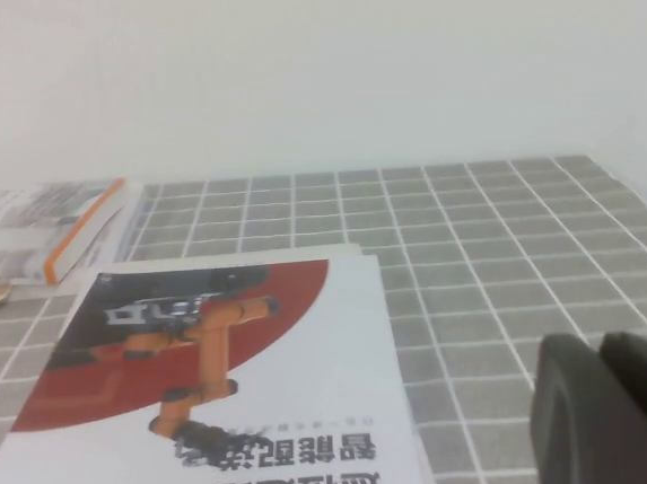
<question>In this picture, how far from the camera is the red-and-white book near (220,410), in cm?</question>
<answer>The camera sees the red-and-white book near (220,410) at a depth of 35.7 centimeters.</answer>
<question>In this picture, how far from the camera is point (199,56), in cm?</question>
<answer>The camera sees point (199,56) at a depth of 69.4 centimeters.</answer>
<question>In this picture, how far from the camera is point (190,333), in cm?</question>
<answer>The camera sees point (190,333) at a depth of 42.4 centimeters.</answer>
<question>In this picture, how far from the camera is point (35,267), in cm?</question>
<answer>The camera sees point (35,267) at a depth of 51.0 centimeters.</answer>
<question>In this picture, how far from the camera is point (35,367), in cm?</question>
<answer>The camera sees point (35,367) at a depth of 44.8 centimeters.</answer>
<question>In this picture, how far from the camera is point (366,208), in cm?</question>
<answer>The camera sees point (366,208) at a depth of 65.7 centimeters.</answer>
